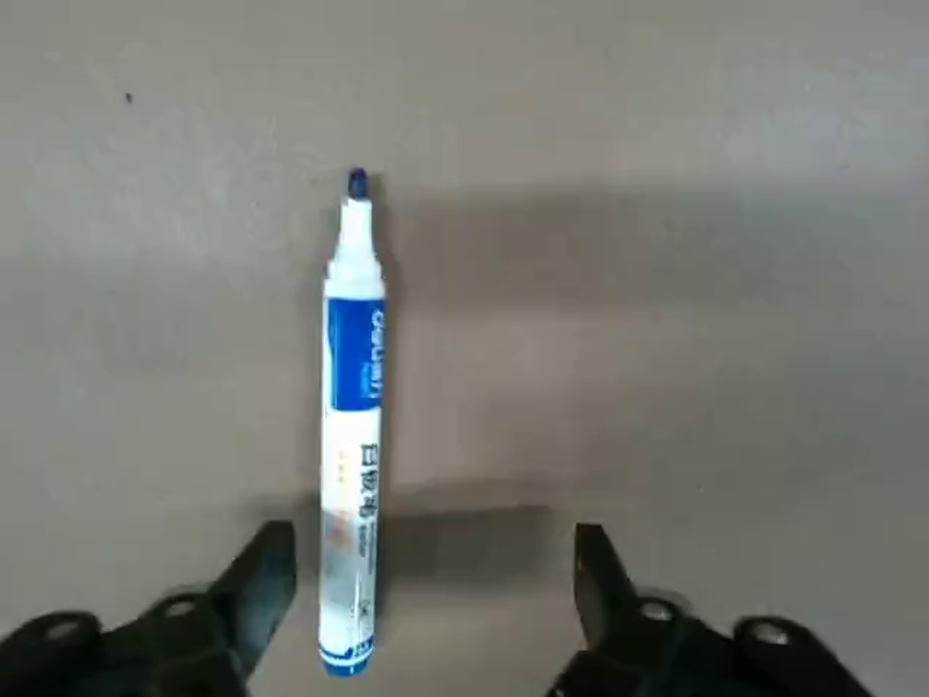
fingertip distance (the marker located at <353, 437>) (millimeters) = 38
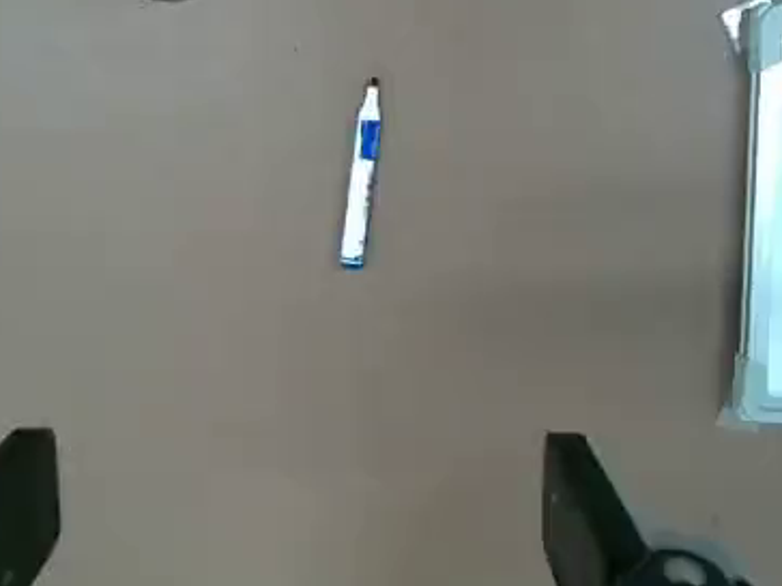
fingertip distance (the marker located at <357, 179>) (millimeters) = 441
